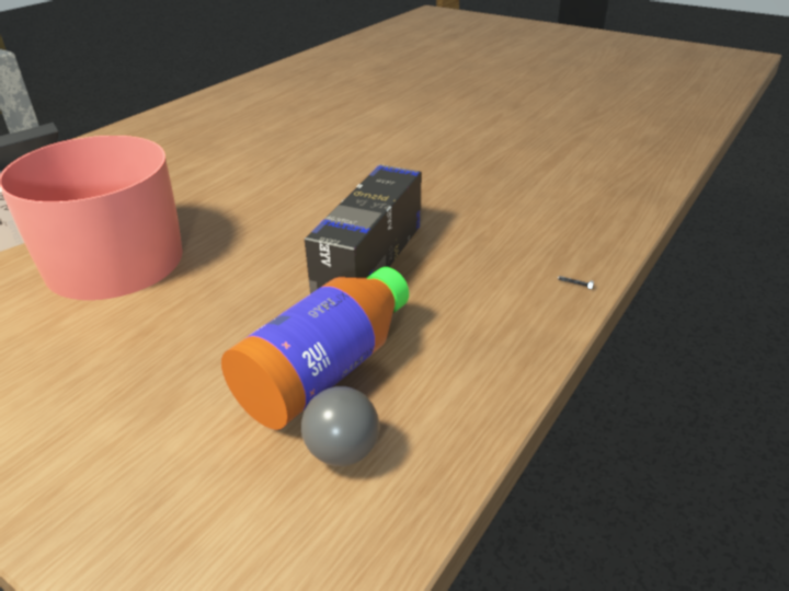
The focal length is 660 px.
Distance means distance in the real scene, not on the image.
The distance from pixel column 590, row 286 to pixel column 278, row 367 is 10 inches.
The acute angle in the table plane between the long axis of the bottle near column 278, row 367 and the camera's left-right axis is 52 deg.
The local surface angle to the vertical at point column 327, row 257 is 0 deg.
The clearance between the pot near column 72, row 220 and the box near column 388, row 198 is 5 inches.
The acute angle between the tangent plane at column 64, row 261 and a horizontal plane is 87 deg.
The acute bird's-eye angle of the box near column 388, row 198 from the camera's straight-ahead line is 23 deg.
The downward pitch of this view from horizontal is 36 deg.
